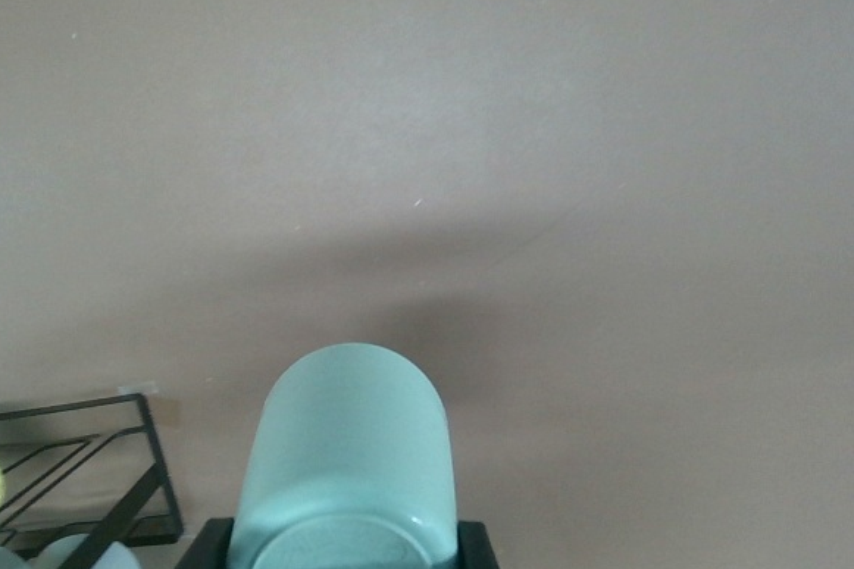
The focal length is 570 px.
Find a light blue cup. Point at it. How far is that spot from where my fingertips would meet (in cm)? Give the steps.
Where the fingertips would meet: pixel (349, 549), depth ≈ 16.4 cm
Light blue cup: pixel (343, 544), depth ≈ 12.7 cm
Ahead = object depth - fingertip depth = 12.7 - 16.4 = -3.7 cm
Right of the fingertips ≈ 0.1 cm
Down from the fingertips ≈ -1.4 cm
Total distance = √(ahead² + right² + down²) = √((-3.7)² + 0.1² + (-1.4)²) = 4.0 cm
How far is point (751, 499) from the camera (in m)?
0.46
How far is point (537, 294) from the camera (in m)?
0.41
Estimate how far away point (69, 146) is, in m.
0.40
